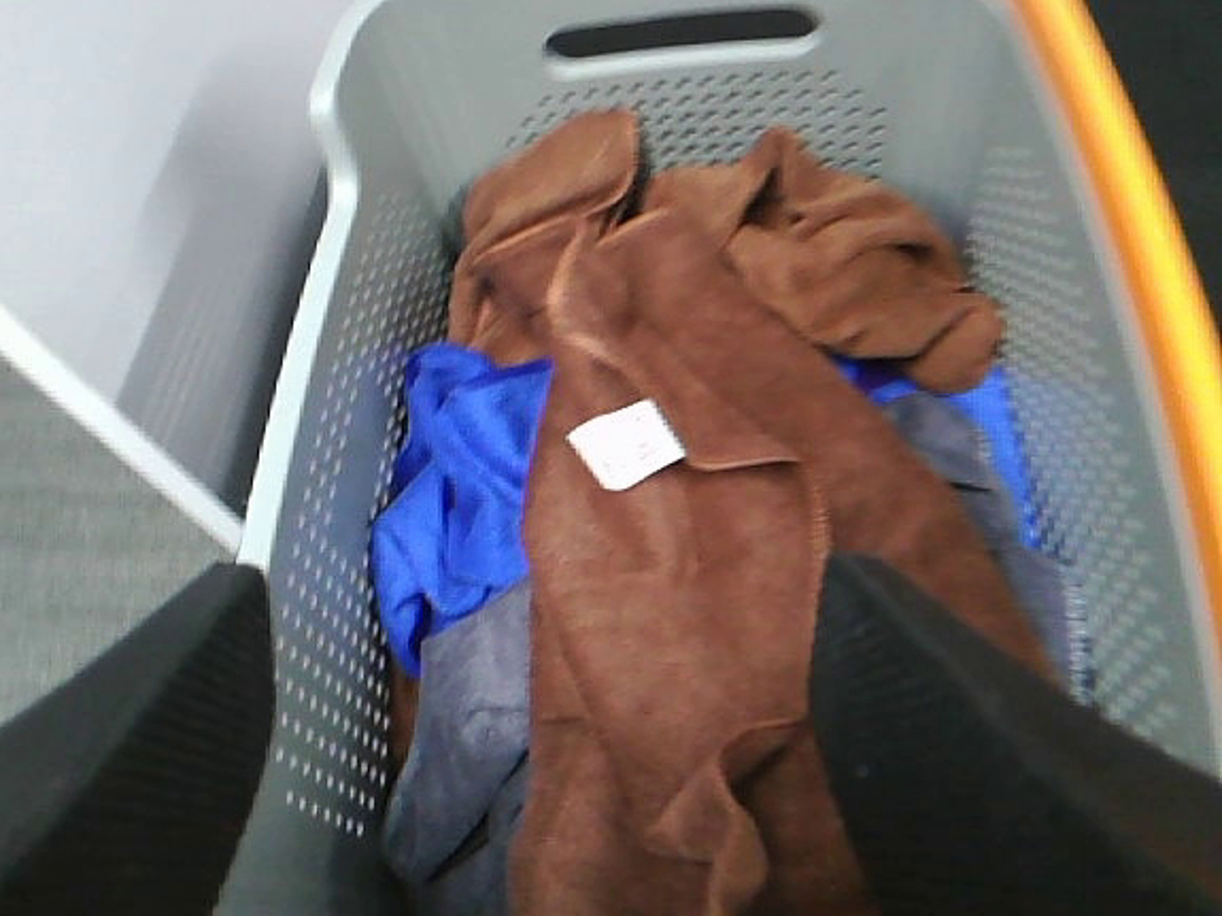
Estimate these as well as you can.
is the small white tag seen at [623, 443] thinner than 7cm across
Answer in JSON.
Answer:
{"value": true}
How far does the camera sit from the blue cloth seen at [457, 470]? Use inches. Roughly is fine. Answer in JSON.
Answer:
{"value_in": 17}
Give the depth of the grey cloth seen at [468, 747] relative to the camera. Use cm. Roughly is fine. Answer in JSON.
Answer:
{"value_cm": 37}
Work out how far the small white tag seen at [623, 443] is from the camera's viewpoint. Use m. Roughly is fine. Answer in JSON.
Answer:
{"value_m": 0.37}
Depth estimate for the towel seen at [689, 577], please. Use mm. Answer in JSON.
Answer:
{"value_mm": 357}
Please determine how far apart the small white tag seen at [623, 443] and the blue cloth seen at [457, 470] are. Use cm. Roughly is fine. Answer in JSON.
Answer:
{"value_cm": 8}
